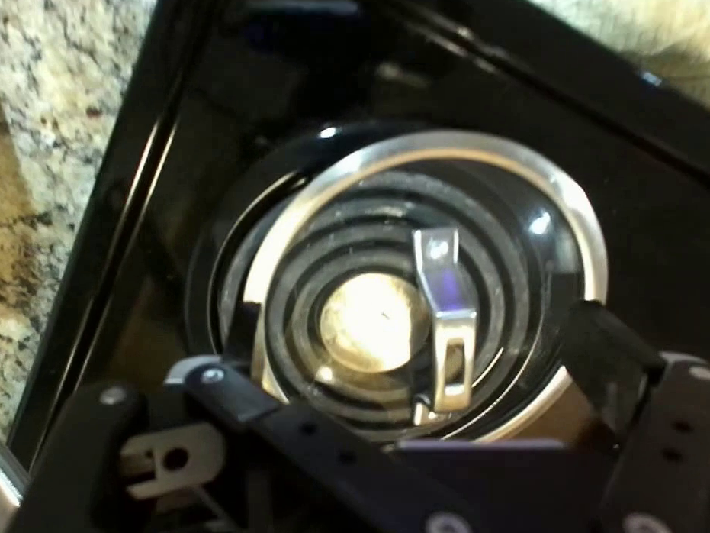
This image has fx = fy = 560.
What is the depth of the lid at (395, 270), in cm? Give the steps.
Real size: about 14.7 cm
Edge pixels: (273, 220), (551, 335)
Size in pixels = sqrt((551 - 273)^2 + (335 - 220)^2) = 301 px
Distance from the camera = focal length * real size / size in pixels = 560 * 14.7 / 301 = 27.3 cm
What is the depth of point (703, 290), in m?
0.28
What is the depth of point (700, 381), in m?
0.11
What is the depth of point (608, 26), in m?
0.29
